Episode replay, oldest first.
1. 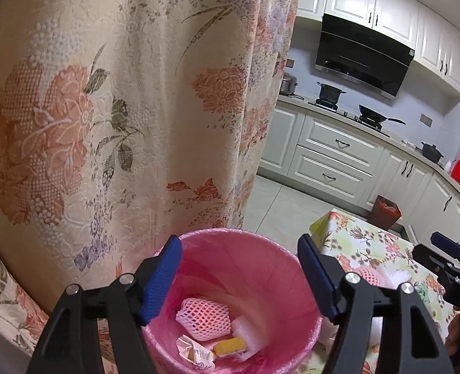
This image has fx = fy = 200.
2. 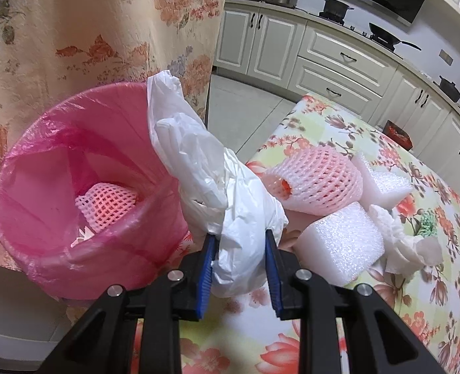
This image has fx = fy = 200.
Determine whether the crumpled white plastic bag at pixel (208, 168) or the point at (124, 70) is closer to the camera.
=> the crumpled white plastic bag at pixel (208, 168)
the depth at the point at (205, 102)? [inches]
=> around 22.2 inches
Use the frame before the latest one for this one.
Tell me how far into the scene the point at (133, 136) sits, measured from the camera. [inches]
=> around 7.3 inches
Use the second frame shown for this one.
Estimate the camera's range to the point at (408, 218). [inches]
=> around 9.1 inches
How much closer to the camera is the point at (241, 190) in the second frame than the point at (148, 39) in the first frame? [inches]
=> 1.0 inches
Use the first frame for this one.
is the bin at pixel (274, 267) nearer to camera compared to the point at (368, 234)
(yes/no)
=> yes
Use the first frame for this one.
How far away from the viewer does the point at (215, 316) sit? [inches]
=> around 12.7 inches
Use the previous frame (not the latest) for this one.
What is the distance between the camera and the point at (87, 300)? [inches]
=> around 2.4 inches
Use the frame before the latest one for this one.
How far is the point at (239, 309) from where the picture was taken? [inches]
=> around 14.7 inches
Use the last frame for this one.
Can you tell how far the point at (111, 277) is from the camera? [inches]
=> around 4.8 inches
